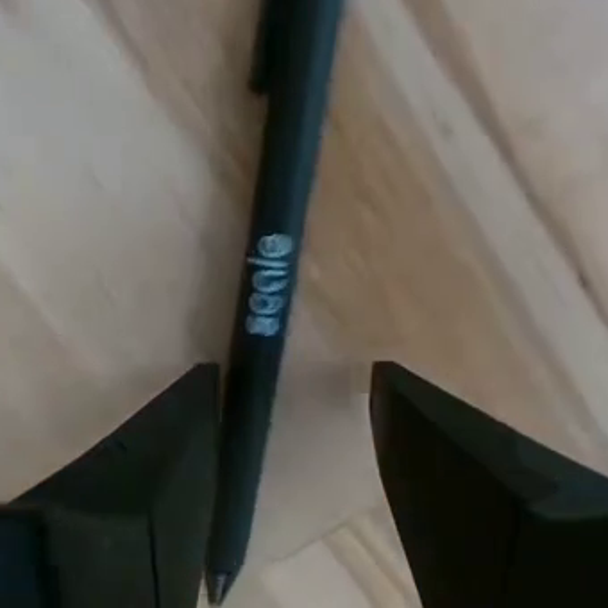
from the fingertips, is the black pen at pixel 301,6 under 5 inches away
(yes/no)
Yes.
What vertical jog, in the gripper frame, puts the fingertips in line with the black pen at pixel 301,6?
2.6 inches up.
